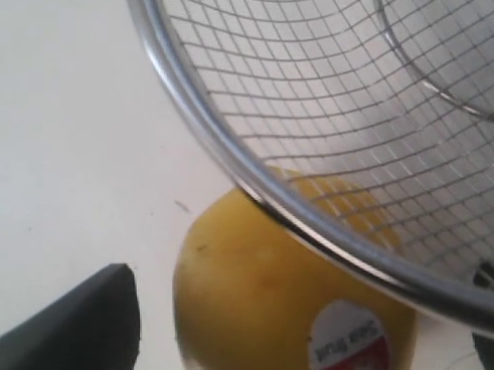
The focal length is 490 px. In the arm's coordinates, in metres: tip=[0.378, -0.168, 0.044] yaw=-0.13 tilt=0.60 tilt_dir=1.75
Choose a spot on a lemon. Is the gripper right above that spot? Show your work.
Lemon: at (272, 340)
Spot straight below the gripper: (306, 298)
Gap right in the picture ≈ 0.001 m
Gap up in the picture ≈ -0.006 m
Picture right, in the arm's axes = (cos(yaw), sin(yaw)) = (cos(-0.13), sin(-0.13)) = (0.992, -0.130)
Picture up, in the arm's axes = (-sin(yaw), cos(yaw)) = (0.130, 0.992)
Move = gap right × picture right + gap up × picture up = 0.001 × (0.992, -0.130) + (-0.006) × (0.130, 0.992) = (0.000, -0.006) m
Target = tip + move = (0.378, -0.168) + (0.000, -0.006) = (0.378, -0.174) m
Length of the move = √(0.000² + (-0.006)²) = 0.006 m
Lined up (within 0.02 m)? 0.006 < 0.02, so yes
